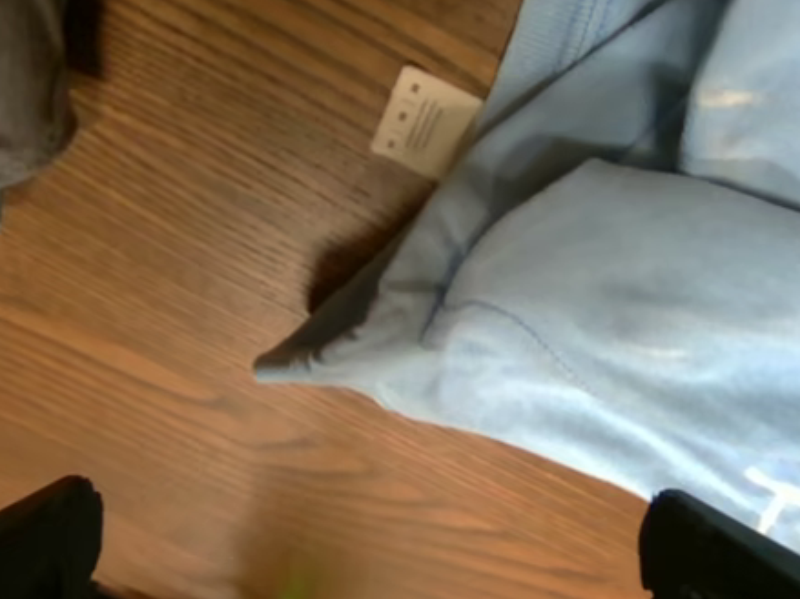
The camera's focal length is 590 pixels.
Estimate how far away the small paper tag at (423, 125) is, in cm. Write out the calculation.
Actual size ≈ 2.6 cm
Edges: (406, 166), (444, 81)
Size in pixels = √((444 − 406)² + (166 − 81)²) = 93 px
Depth = focal length × actual size ÷ size in pixels = 590 × 2.6 ÷ 93 = 16.5 cm
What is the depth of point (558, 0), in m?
0.14
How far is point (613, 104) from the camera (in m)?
0.15
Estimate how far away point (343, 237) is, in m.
0.19
